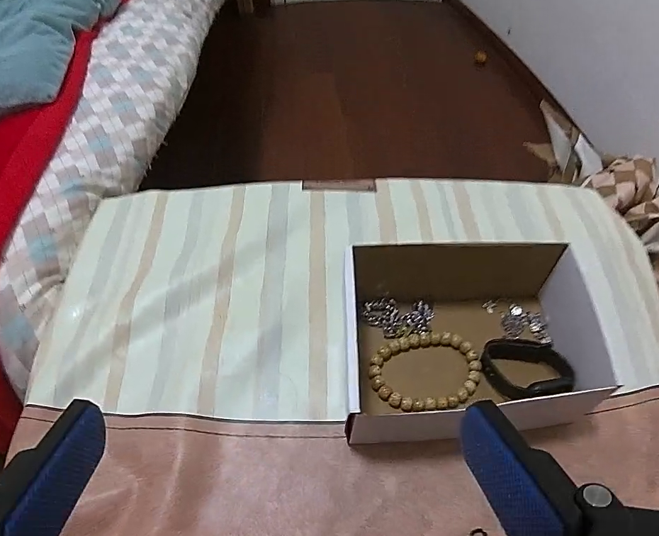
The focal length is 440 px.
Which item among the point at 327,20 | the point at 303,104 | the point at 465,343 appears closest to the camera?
the point at 465,343

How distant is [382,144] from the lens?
1.174 m

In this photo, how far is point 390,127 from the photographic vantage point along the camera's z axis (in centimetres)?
122.6

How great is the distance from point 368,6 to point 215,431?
2176mm

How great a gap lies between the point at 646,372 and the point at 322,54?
1.556 metres

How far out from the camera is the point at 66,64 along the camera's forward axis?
1.718ft

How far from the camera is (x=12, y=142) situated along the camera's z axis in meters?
0.414

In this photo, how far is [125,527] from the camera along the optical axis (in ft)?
0.748

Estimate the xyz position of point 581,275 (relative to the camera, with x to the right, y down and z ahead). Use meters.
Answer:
(0.183, 0.004, 0.278)

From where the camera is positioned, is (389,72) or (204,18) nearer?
(204,18)

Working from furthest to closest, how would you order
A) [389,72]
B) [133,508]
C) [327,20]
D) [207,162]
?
1. [327,20]
2. [389,72]
3. [207,162]
4. [133,508]

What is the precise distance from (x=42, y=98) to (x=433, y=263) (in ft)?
1.789

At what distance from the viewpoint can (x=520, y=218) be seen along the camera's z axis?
0.400m

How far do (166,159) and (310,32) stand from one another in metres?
0.957

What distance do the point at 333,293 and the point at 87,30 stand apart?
0.673 m

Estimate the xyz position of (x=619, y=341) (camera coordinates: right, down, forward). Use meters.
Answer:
(0.255, 0.061, 0.314)

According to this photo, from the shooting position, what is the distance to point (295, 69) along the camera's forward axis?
1459mm

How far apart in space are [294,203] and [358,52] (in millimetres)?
1382

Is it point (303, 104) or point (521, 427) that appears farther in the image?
point (303, 104)

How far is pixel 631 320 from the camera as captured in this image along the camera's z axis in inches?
12.82

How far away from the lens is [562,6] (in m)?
1.033

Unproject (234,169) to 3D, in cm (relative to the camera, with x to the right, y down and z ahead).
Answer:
(-24.6, -26.0, 111.0)
